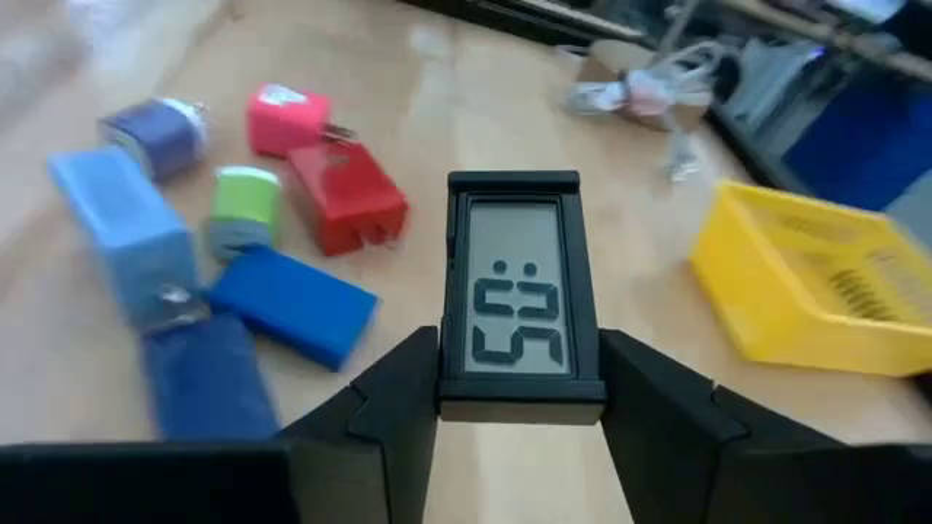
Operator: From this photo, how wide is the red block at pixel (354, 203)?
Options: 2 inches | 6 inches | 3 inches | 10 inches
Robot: 2 inches
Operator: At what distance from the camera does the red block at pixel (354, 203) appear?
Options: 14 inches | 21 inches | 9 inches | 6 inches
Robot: 9 inches
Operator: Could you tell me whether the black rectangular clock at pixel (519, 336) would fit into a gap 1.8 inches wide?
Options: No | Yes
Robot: Yes
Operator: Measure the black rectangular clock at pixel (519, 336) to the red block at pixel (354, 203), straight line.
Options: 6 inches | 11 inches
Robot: 6 inches
